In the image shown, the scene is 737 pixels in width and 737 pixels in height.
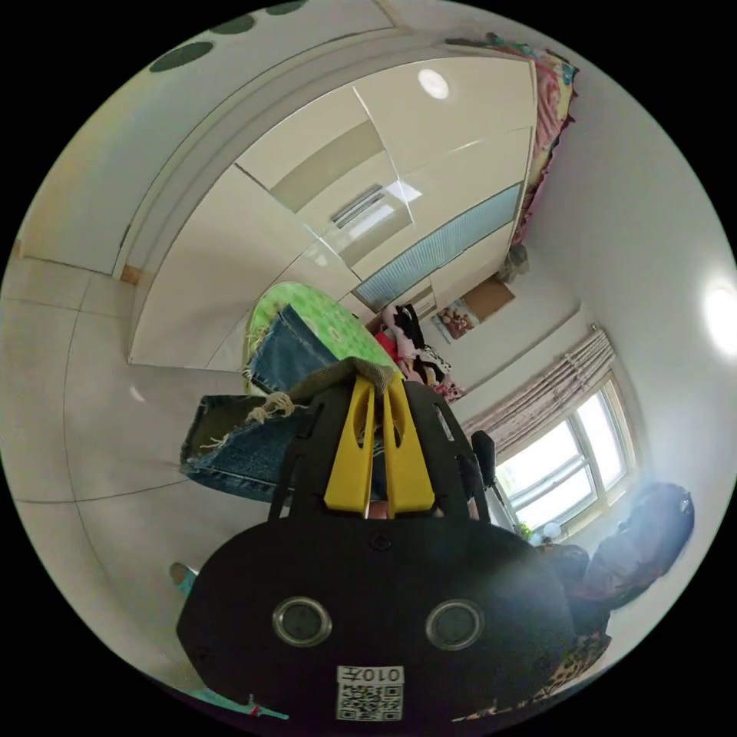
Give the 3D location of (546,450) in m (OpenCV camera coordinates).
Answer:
(2.497, 1.056, 2.376)

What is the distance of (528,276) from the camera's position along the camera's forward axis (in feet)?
7.65

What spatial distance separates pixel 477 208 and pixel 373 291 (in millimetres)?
966

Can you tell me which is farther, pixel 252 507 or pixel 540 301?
pixel 540 301

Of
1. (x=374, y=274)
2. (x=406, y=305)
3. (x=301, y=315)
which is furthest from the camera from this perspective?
(x=406, y=305)

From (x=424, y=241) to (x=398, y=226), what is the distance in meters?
0.29

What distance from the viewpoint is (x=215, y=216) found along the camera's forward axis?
0.50 meters

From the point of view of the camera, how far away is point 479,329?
263.2 cm

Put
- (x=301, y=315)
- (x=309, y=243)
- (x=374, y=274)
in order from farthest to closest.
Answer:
(x=374, y=274) → (x=309, y=243) → (x=301, y=315)

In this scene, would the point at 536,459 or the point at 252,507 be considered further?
the point at 536,459

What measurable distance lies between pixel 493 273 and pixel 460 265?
961 millimetres

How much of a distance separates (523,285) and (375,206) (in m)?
2.63

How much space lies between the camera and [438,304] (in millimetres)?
2354

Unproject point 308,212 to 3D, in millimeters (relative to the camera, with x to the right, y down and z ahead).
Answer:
(-256, -663, 703)

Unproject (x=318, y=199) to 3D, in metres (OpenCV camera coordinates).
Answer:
(-0.212, -0.699, 0.672)

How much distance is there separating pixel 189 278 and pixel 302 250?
51.2cm

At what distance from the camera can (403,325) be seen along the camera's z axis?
172.0 cm

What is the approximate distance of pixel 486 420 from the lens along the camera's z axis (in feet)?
7.68

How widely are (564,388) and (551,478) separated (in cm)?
141.4

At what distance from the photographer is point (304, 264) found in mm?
952

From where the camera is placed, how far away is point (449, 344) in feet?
9.11

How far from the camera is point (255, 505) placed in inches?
35.53

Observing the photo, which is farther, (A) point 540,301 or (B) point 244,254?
(A) point 540,301
